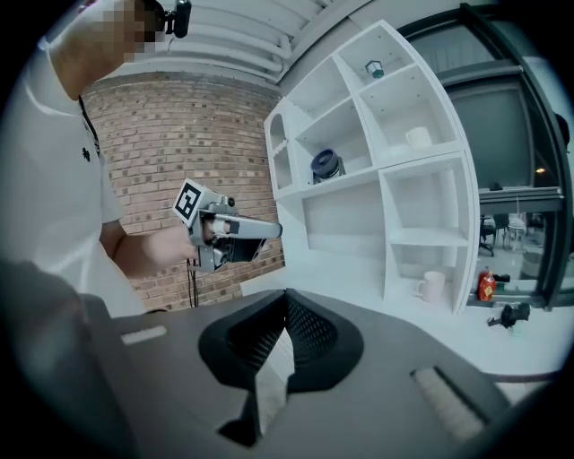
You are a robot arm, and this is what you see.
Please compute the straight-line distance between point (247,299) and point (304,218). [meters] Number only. 1.041
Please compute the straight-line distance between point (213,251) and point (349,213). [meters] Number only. 0.790
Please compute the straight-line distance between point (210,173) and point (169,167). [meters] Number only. 0.274
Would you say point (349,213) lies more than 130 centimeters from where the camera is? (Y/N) N
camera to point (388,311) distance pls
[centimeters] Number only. 37.4
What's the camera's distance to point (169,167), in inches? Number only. 26.2
